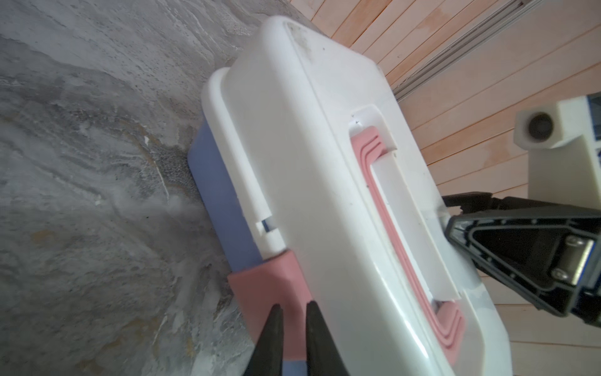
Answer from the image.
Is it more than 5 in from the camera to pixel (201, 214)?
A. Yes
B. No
A.
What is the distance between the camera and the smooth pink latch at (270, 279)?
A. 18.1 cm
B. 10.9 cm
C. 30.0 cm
B.
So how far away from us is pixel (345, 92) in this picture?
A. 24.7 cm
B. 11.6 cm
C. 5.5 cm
B.
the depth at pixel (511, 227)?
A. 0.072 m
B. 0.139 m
B.
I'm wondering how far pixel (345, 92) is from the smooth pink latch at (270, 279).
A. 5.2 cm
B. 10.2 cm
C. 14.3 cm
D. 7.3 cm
B.
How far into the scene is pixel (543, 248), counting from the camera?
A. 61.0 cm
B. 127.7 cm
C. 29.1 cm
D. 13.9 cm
D.
